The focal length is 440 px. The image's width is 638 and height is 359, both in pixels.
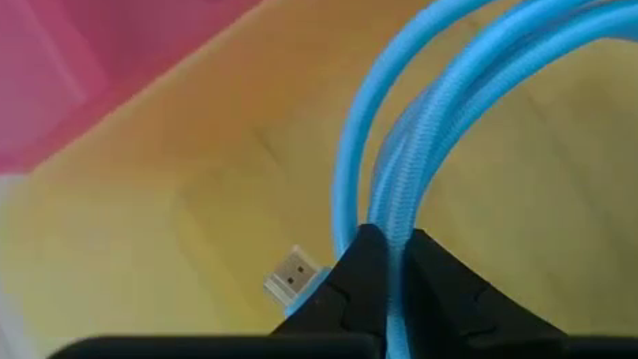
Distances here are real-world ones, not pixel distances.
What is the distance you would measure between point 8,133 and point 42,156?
0.019m

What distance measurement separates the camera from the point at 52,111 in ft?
0.633

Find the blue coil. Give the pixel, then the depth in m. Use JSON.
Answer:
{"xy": [375, 208], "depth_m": 0.104}

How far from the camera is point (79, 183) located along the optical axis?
0.191 m

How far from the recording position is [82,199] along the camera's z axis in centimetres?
19.1

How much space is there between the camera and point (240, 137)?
17.7 cm

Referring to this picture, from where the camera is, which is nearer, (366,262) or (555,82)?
(366,262)

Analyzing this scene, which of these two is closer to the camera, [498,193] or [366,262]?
[366,262]

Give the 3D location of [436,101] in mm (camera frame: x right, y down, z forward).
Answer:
(26, -17, 95)

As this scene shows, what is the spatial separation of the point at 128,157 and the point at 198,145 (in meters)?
0.031

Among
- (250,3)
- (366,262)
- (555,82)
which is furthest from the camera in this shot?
(250,3)

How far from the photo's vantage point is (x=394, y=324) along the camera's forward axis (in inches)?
3.62

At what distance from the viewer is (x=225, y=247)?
0.180 m

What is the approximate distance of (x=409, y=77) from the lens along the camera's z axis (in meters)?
0.165

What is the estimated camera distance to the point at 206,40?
181 mm

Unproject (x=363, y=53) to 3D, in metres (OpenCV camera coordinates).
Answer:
(0.017, -0.048, 0.169)

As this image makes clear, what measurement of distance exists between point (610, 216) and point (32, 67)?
0.779ft

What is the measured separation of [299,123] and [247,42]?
3.8cm
